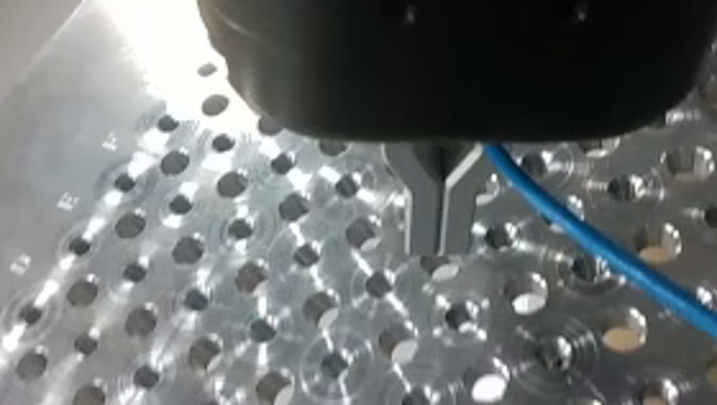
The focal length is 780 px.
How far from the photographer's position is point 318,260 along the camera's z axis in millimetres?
181

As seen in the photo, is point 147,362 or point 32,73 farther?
point 32,73

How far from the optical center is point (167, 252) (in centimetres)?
19.5

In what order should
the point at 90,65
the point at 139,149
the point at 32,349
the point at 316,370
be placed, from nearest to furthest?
the point at 316,370 < the point at 32,349 < the point at 139,149 < the point at 90,65

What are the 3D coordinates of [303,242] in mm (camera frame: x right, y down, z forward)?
(-13, 9, 184)

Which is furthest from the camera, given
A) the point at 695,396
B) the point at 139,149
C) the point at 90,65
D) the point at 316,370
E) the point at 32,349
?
the point at 90,65

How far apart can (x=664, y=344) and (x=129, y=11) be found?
0.185 m

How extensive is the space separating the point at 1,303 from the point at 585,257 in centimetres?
14.5

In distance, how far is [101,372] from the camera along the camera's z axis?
18.2cm

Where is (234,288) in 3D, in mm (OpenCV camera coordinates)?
(-29, 20, 183)

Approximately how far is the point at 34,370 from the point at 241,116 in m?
0.081

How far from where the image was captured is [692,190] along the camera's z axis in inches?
6.41

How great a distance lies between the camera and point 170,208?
20.1 centimetres

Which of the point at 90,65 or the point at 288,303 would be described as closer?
the point at 288,303

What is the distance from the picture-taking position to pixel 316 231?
185mm

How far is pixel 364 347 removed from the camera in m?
0.166

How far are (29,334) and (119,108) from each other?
0.069 m

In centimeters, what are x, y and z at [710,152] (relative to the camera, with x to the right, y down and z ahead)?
(7.6, -1.1, 16.6)

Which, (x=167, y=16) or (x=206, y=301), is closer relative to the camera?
(x=206, y=301)

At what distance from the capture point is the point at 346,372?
16.4 centimetres

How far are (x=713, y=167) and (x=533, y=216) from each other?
3.9 cm

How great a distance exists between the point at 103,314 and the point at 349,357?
6.5 cm

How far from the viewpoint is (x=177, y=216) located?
19.9 cm
